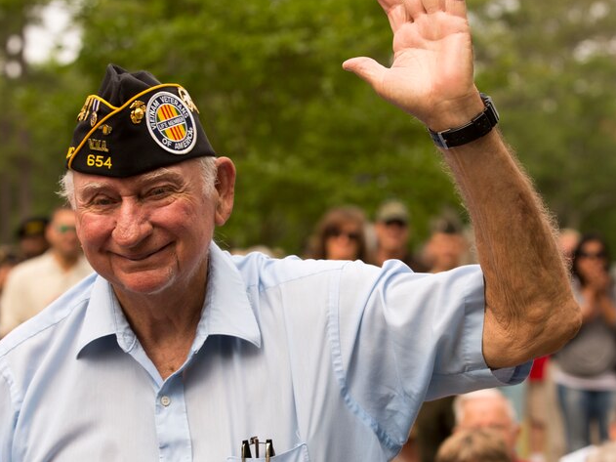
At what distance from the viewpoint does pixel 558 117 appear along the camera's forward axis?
42.1 metres

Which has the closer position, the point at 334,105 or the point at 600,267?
the point at 600,267

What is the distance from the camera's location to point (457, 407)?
7208mm

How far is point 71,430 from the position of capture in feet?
7.88

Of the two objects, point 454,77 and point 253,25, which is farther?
point 253,25

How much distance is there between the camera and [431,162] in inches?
487

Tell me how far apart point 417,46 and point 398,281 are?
0.43 m

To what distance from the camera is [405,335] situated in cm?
231

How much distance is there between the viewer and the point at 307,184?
37.8ft

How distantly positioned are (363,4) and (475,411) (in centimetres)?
615

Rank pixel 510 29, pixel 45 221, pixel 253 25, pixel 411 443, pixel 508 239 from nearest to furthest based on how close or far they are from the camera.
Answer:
pixel 508 239 < pixel 411 443 < pixel 45 221 < pixel 253 25 < pixel 510 29

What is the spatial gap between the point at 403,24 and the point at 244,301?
59 centimetres

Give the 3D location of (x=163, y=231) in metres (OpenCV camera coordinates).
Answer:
(-0.26, 0.00, 2.40)

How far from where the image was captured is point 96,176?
243 cm

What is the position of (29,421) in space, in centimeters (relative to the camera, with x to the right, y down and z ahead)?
(-51, 35, 245)

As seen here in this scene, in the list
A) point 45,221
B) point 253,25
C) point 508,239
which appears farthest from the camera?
point 253,25

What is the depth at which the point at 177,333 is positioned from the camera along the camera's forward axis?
2.52m

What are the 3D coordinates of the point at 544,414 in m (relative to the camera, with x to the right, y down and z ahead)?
(1.75, 1.36, 9.68)

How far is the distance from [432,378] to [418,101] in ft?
1.69

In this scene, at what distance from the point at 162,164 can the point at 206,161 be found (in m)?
0.13

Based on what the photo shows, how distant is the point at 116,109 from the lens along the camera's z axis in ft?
7.97

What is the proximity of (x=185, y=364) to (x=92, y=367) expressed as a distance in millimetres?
187

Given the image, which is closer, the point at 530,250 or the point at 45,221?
the point at 530,250
